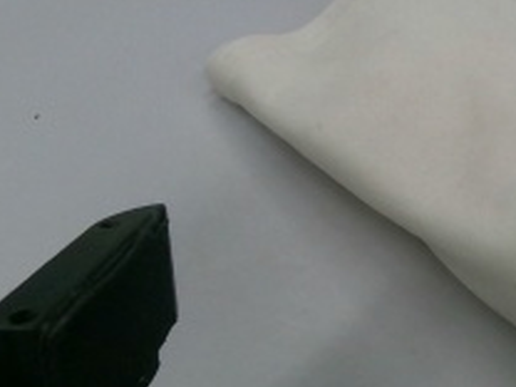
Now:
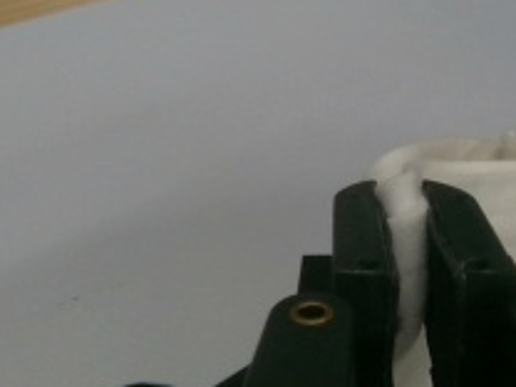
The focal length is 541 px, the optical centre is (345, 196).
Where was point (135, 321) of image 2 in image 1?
[201, 0]
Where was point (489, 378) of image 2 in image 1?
on the gripper
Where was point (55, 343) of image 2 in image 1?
[134, 16]
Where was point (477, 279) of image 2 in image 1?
on the gripper
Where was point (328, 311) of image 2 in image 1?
on the gripper
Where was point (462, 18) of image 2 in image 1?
out of view
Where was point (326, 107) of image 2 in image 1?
out of view
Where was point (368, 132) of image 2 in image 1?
out of view
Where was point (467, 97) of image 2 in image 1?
out of view
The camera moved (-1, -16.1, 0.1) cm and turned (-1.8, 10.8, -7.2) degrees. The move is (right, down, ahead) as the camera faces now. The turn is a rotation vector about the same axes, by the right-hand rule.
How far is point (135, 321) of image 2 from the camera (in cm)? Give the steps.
In image 1: (201, 0)
Lens distortion: small
Corrected for the turn = (201, 0) rotated by (1.8, -10.8, 7.2) degrees = (112, -58)
Shift in y = -58 - 321 = -379 px
Pixels from centre = -58 - 196 = -254 px
Depth = (focal length · move down - pixels from centre · move ahead) / shift = (541 · (-16.1) - (-254) · 0.1) / (-379) = (-8710.1 - (-25.4)) / (-379) = -8684.7 / (-379) = 22.9 cm
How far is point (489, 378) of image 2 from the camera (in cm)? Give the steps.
In image 1: it moves with the camera, so can't triangulate
Estimated depth ≈ 7.9 cm
